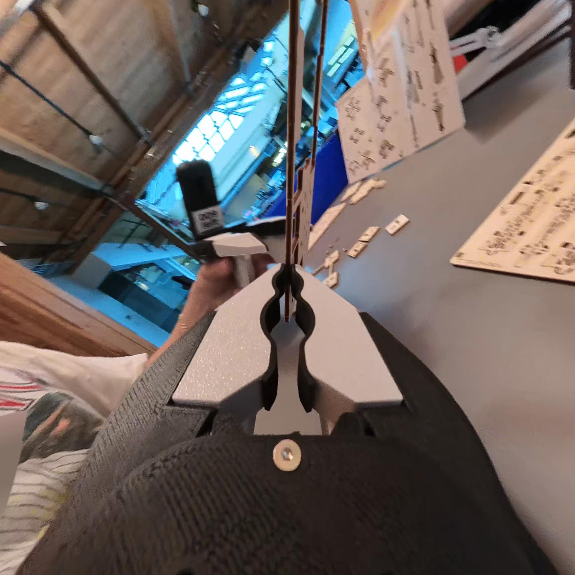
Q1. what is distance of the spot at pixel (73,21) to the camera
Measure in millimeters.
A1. 2484

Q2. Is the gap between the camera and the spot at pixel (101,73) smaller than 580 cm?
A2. yes

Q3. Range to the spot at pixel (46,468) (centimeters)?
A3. 23.6

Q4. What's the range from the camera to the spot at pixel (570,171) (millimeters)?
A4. 143

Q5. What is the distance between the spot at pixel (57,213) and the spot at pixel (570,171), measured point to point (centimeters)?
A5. 585.6

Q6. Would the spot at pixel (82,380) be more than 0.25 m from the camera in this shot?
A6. yes

